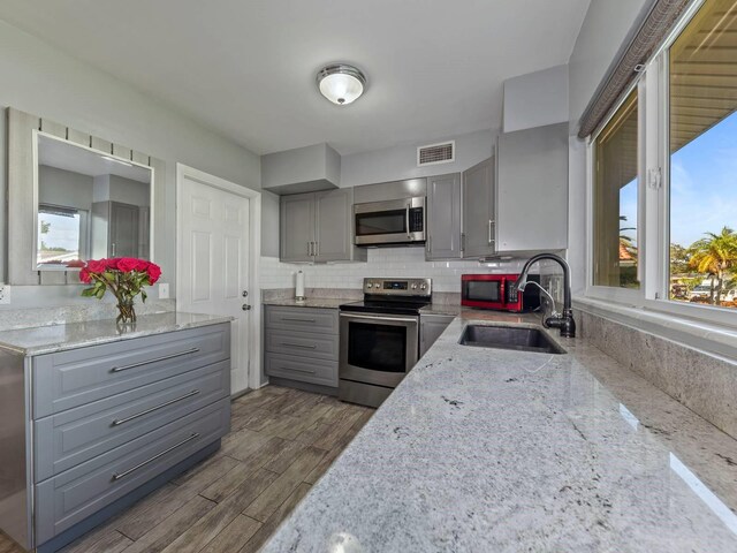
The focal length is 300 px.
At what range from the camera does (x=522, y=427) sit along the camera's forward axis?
0.58 meters

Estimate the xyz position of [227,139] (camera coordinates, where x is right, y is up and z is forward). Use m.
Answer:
(-1.33, 1.28, 2.81)

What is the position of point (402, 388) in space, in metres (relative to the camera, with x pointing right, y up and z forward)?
(0.09, -0.29, 0.78)

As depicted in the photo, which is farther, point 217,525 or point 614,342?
point 217,525

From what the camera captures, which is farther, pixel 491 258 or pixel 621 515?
pixel 491 258

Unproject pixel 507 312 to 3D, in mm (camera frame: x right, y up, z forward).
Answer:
(1064, -278, 2287)

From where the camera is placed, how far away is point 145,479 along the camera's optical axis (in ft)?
5.05

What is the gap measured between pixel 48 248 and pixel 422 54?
2.36 m

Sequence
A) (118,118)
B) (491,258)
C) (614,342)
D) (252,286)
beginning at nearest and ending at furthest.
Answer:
1. (614,342)
2. (118,118)
3. (491,258)
4. (252,286)

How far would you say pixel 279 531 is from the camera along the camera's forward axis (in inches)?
12.7

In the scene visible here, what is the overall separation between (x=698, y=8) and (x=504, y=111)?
1.13 meters

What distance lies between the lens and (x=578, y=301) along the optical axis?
157cm

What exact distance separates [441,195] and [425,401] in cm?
234

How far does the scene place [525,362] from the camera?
101cm

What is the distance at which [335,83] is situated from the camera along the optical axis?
6.11ft

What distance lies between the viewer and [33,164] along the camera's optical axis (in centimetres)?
158

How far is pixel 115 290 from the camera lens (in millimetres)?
1740

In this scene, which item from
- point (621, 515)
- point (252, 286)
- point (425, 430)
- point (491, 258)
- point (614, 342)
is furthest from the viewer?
point (252, 286)

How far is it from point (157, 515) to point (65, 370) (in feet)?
2.79

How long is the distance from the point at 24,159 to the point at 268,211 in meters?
1.88

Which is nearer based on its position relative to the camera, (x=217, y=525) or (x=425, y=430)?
(x=425, y=430)

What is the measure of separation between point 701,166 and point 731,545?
0.99 m

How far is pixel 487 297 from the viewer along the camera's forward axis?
2453 millimetres
